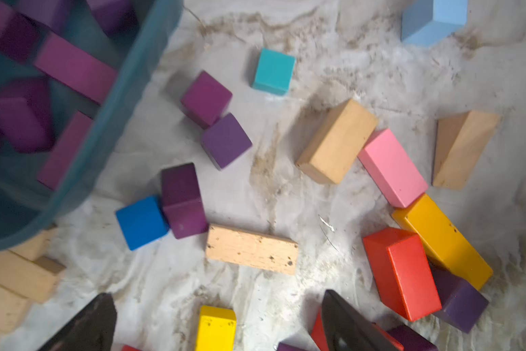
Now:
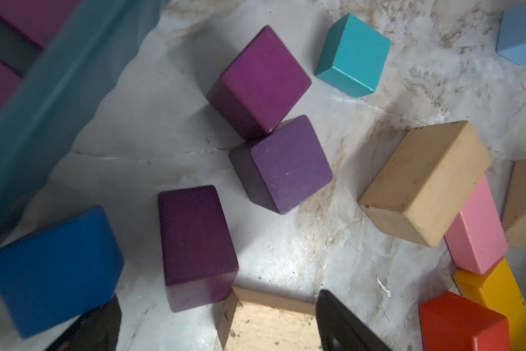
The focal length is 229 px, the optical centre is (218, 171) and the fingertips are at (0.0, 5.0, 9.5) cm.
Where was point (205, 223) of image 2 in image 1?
[184, 181]
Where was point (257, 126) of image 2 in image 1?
[205, 123]
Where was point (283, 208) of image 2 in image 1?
[221, 166]
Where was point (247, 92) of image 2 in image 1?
[195, 106]
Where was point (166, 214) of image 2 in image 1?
[165, 179]
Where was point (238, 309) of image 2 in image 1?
[211, 231]
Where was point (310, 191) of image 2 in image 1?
[237, 154]
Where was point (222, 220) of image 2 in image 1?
[195, 179]
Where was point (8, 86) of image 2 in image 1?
[87, 124]
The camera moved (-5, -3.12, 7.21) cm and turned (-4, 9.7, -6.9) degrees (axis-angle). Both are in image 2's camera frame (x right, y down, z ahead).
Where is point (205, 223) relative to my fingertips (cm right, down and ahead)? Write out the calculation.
Match in image 1: (184, 181)
Lens distortion: small
Corrected for the turn = (184, 181) rotated by (4, -9.7, 6.9) degrees = (143, 158)
Parallax in y = 158 - 223 = -65 px
Pixels from centre = 158 - 171 = -13 px
Depth = (focal length · move down - pixels from centre · move ahead) / parallax = (229 · (-3.12) - (-13) · 7.21) / (-65) = (-714.48 - (-93.73)) / (-65) = -620.75 / (-65) = 9.6 cm
Right of the camera ≈ -0.5 cm
Down from the camera ≈ 2.0 cm
Offset = (right, down, depth) - fingertips = (-0.5, 2.0, 9.6) - (0.0, 5.0, 9.5) = (-0.5, -3.0, 0.1) cm
If I closed now, would that point be between the fingertips? no
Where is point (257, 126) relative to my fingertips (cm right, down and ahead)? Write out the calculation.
Match in image 1: (205, 123)
Lens distortion: small
Corrected for the turn = (205, 123) rotated by (4, -9.7, 6.9) degrees = (172, 101)
Parallax in x = 172 - 257 = -85 px
Pixels from centre = 172 - 218 = -46 px
Depth = (focal length · move right - pixels from centre · move ahead) / parallax = (229 · (-5) - (-46) · 7.21) / (-85) = (-1145 - (-331.66)) / (-85) = -813.34 / (-85) = 9.6 cm
Right of the camera ≈ 1.6 cm
Down from the camera ≈ -1.7 cm
Offset = (right, down, depth) - fingertips = (1.6, -1.7, 9.6) - (0.0, 5.0, 9.5) = (1.6, -6.7, 0.1) cm
If I closed now, would that point be between the fingertips? no
